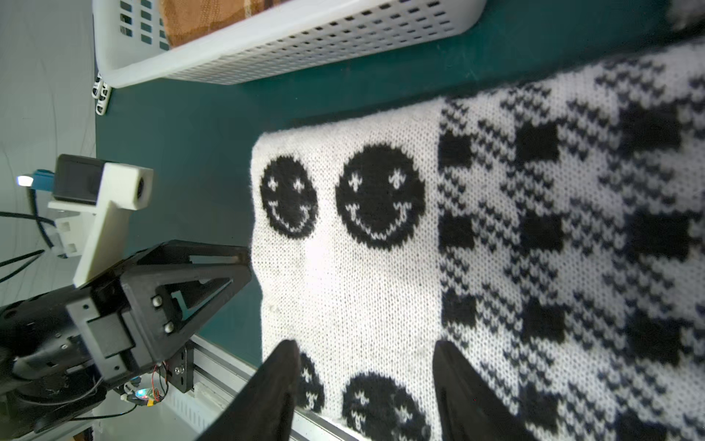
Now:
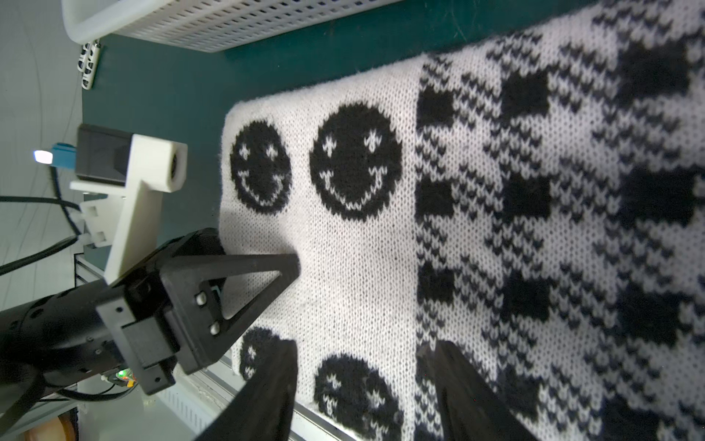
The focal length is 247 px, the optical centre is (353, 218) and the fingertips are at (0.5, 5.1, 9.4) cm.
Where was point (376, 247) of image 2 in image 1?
[401, 274]
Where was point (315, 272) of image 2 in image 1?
[341, 296]
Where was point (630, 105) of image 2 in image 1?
[631, 156]
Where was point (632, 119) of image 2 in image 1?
[633, 168]
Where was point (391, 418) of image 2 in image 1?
[419, 432]
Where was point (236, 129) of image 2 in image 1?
[264, 163]
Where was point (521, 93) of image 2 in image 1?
[533, 141]
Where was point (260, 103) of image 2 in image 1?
[285, 138]
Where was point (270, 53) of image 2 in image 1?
[288, 86]
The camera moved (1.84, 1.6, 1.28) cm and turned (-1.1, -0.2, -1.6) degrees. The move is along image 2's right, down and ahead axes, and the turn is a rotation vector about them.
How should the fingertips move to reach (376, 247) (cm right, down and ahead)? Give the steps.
Match in image 1: (401, 274)
Lens distortion: small
Corrected for the turn = (401, 274) rotated by (1.1, 0.2, 1.6) degrees = (400, 270)
Parallax in x = 400 - 376 = 24 px
Pixels from centre = 400 - 353 = 47 px
Depth = (focal length * move right - pixels from centre * move ahead) / parallax = (247 * 1.84 - 47 * 1.28) / 24 = (454.48 - 60.16) / 24 = 394.32 / 24 = 16.4 cm
Right of the camera = (x - centre x) * depth / focal length = (376 - 353) * 16.4 / 247 = 1.5 cm
Down from the camera = (y - centre y) * depth / focal length = (247 - 218) * 16.4 / 247 = 1.9 cm
From the fingertips = (right, down, depth) - fingertips = (1.5, 1.9, 16.4) - (0.5, 5.1, 9.4) = (1.0, -3.2, 7.0) cm
Between the fingers? no
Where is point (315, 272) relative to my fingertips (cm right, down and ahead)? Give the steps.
Match in image 1: (341, 296)
Lens distortion: small
Corrected for the turn = (341, 296) rotated by (1.1, 0.2, 1.6) degrees = (340, 290)
Parallax in x = 340 - 315 = 25 px
Pixels from centre = 340 - 353 = -13 px
Depth = (focal length * move right - pixels from centre * move ahead) / parallax = (247 * 1.84 - (-13) * 1.28) / 25 = (454.48 - (-16.64)) / 25 = 471.12 / 25 = 18.8 cm
Right of the camera ≈ -2.8 cm
Down from the camera ≈ 3.8 cm
From the fingertips = (right, down, depth) - fingertips = (-2.8, 3.8, 18.8) - (0.5, 5.1, 9.4) = (-3.3, -1.3, 9.4) cm
Between the fingers? no
